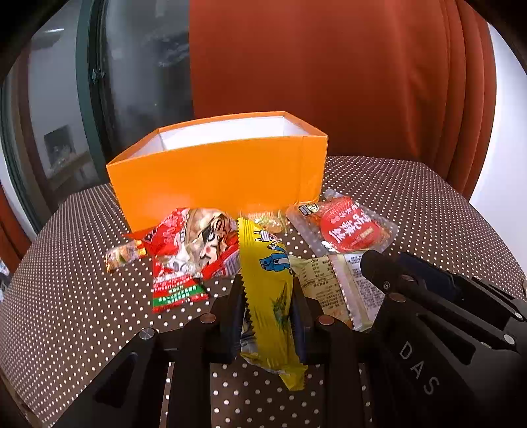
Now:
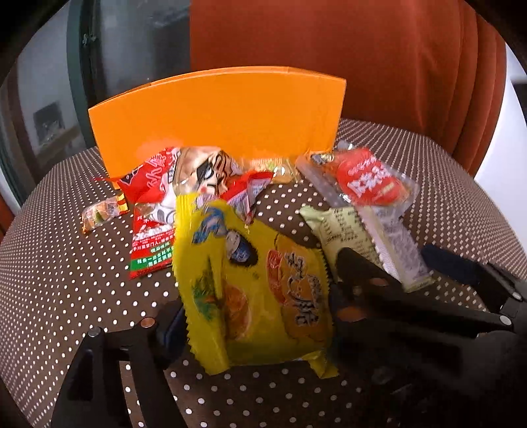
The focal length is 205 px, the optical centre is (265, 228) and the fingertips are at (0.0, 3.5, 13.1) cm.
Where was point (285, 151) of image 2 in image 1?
[277, 203]
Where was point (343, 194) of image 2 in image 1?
[325, 241]
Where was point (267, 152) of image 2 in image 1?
[261, 205]
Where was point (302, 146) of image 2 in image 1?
[292, 197]
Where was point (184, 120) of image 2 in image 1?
[190, 180]
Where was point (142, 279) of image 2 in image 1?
[162, 313]
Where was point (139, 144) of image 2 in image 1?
[153, 197]
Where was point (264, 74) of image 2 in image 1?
[254, 139]
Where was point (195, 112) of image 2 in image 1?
[199, 173]
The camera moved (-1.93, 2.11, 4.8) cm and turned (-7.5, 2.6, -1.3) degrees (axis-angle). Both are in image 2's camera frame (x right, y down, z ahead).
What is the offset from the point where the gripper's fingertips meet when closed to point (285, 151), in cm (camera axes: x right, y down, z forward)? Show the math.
Same point in image 1: (277, 203)
Lens distortion: too large to triangulate
Estimated depth ≈ 24.5 cm
Right of the camera ≈ 2.5 cm
Down from the camera ≈ -9.8 cm
Offset = (right, down, depth) − fingertips = (2.5, -9.8, 24.5) − (0.0, 3.5, 13.1) = (2.5, -13.3, 11.4) cm
Would closing now pinch that exact spot? no
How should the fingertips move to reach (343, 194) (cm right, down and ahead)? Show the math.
Same point in image 1: (325, 241)
Lens distortion: too large to triangulate
Estimated depth ≈ 19.8 cm
Right of the camera ≈ 8.1 cm
Down from the camera ≈ -3.6 cm
Offset = (right, down, depth) − fingertips = (8.1, -3.6, 19.8) − (0.0, 3.5, 13.1) = (8.1, -7.1, 6.7) cm
Would closing now pinch that exact spot? no
